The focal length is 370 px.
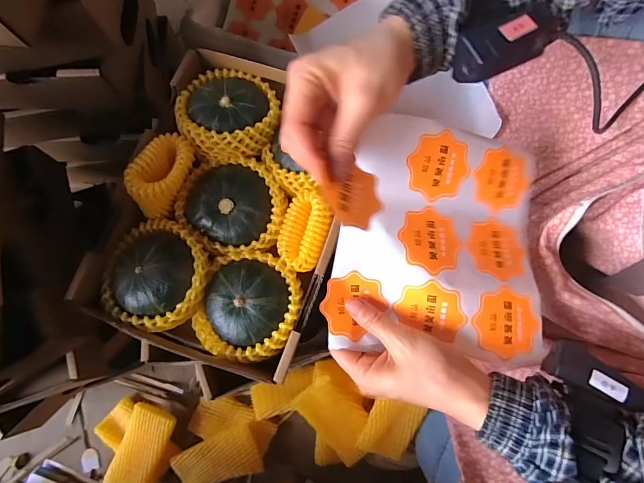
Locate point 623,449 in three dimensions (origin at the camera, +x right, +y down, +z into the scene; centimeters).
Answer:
(19.1, 13.2, 23.7)

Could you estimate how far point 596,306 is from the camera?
1.097 feet

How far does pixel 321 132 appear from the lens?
29.7cm

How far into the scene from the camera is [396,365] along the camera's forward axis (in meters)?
0.293

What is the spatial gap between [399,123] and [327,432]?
404 millimetres

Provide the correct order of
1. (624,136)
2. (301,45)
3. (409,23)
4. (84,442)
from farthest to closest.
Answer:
(84,442) → (301,45) → (624,136) → (409,23)

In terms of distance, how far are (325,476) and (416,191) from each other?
0.463 metres

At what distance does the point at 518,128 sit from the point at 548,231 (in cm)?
17.0

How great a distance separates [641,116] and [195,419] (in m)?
0.655

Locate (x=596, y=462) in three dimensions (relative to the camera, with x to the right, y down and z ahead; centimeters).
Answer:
(17.6, 14.1, 23.9)

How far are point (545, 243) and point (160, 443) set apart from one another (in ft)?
1.811

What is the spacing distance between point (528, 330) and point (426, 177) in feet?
0.509

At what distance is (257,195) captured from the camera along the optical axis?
0.392 metres

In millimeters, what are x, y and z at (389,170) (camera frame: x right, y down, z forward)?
(58, -60, 317)

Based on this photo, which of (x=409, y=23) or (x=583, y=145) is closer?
(x=409, y=23)

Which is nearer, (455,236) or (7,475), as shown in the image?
(455,236)

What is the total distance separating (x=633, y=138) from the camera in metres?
0.366

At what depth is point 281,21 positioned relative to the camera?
589 mm

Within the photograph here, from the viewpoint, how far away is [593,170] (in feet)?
1.314

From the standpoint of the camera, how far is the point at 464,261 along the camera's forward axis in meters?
0.325

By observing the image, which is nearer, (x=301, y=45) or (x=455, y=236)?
(x=455, y=236)

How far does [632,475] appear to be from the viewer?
22.9 centimetres

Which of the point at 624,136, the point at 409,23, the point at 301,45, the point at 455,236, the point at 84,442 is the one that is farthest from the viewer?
the point at 84,442
